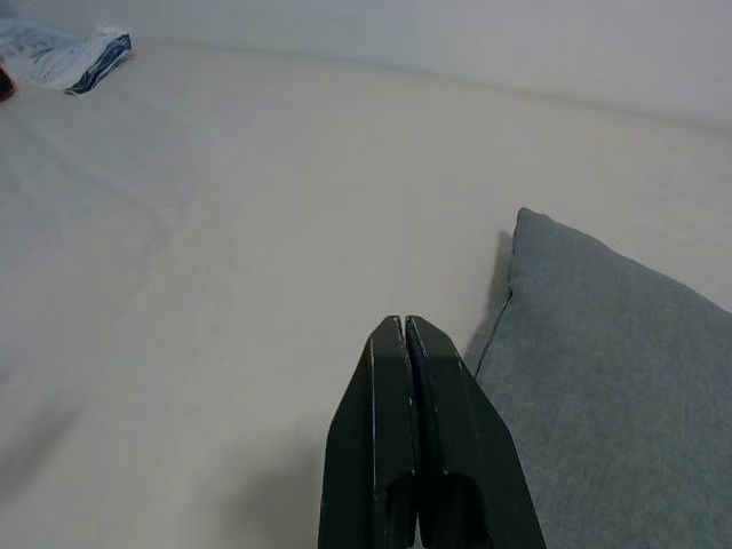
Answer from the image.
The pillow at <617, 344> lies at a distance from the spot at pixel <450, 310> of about 0.155 metres.
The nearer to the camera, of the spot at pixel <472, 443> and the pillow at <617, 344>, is the spot at pixel <472, 443>.
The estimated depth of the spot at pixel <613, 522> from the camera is 0.250 metres.
